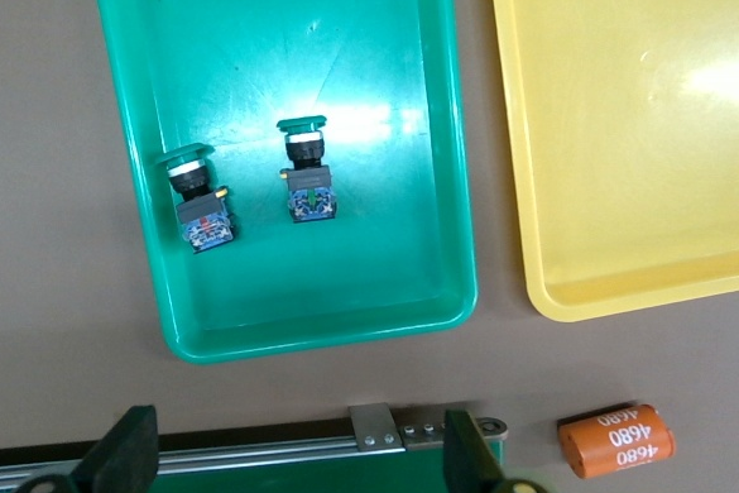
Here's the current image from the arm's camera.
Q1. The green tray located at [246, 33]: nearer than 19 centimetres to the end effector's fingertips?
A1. No

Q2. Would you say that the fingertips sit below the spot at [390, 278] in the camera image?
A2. Yes

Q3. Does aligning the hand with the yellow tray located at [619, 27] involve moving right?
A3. Yes

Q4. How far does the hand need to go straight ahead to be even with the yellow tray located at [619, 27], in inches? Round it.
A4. Roughly 10 inches

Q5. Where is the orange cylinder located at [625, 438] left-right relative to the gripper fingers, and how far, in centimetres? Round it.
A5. Right 26 centimetres

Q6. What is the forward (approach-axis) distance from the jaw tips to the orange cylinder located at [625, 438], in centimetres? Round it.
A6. Roughly 23 centimetres

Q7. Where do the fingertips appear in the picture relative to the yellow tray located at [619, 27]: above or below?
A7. Below

